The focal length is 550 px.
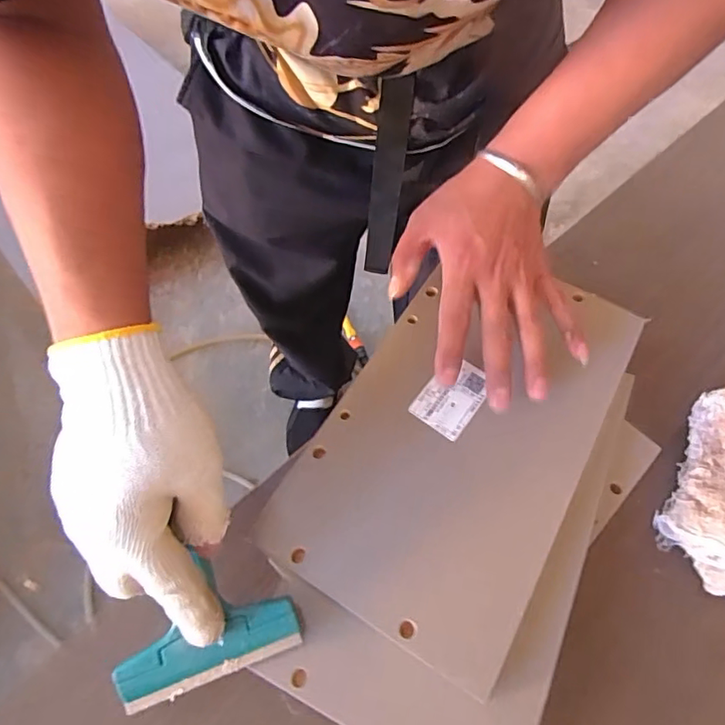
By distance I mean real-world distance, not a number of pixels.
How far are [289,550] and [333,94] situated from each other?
0.400m

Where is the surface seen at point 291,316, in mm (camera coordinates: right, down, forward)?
(-103, -70, 809)

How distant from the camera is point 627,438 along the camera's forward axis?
409 millimetres

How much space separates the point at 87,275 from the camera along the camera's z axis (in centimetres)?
30.0

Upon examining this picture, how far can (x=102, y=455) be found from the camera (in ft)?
0.957

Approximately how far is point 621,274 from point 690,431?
17.0 cm

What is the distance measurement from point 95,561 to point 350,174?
42.6 cm

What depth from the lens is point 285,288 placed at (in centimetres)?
77.4

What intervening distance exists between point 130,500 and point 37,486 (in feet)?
3.190

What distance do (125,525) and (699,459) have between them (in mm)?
390

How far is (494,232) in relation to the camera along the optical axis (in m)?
0.386

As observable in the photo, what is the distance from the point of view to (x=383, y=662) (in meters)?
0.340

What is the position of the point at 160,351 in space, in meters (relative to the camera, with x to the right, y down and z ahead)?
(-0.109, -0.007, 0.305)

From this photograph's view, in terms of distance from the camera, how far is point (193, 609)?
30.6cm

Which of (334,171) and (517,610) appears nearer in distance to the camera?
(517,610)

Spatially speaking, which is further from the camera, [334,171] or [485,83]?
[334,171]

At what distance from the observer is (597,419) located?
391 millimetres

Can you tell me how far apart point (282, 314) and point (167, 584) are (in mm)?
538

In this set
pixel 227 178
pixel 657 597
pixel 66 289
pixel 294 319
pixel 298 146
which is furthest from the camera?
pixel 294 319

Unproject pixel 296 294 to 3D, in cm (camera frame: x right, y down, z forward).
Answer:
(-9.5, -10.2, 80.6)

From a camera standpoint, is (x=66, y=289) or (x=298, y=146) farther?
(x=298, y=146)

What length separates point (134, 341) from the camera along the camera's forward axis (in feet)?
0.973

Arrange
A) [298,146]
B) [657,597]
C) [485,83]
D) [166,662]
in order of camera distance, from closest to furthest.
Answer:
[166,662] < [657,597] < [485,83] < [298,146]
